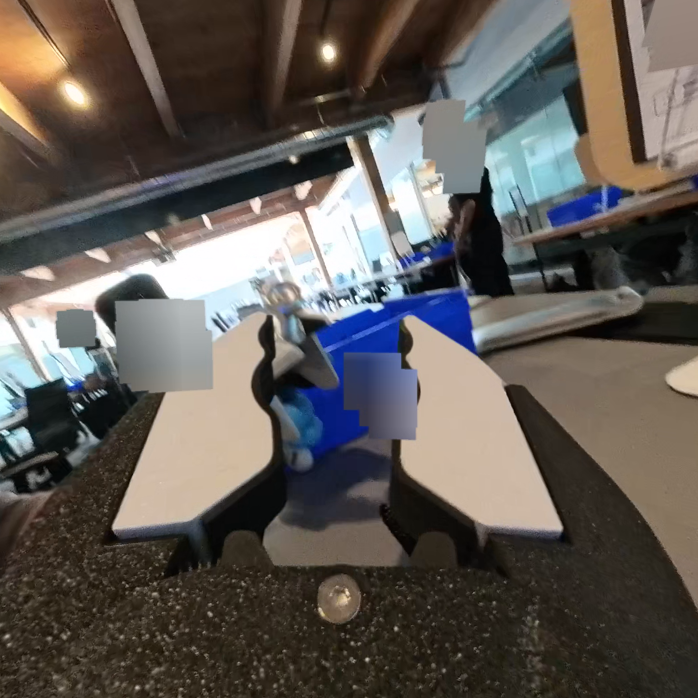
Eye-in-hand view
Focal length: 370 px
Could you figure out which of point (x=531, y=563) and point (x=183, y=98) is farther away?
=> point (x=183, y=98)
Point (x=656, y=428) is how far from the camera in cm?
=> 25
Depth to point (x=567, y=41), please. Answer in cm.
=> 370
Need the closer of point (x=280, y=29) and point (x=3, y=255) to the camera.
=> point (x=280, y=29)
